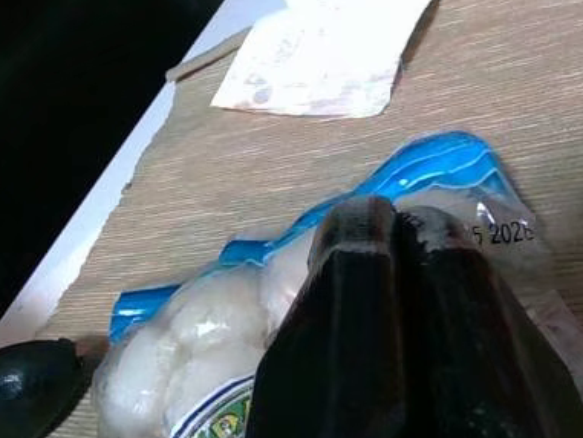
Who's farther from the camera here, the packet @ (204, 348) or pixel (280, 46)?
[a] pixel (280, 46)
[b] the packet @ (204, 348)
[a]
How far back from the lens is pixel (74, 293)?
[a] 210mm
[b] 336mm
[a]
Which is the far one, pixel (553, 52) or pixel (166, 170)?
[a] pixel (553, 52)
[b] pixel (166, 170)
[b]
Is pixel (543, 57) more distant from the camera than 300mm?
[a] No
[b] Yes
[a]
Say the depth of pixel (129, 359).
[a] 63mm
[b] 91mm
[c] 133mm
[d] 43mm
[c]
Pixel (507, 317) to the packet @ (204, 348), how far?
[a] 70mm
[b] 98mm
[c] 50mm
[a]
